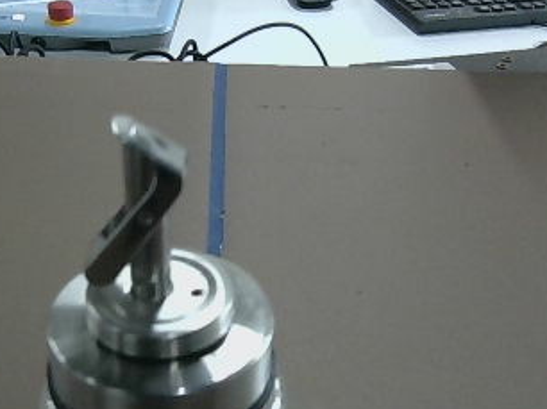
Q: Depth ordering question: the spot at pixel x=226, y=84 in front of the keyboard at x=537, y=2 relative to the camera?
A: Yes
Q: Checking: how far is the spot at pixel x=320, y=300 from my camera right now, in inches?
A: 18in
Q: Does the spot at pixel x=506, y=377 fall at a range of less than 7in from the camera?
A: No
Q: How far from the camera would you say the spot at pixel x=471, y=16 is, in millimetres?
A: 1067mm
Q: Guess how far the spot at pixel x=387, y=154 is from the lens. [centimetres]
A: 59cm
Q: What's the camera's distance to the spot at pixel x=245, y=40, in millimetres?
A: 1012mm
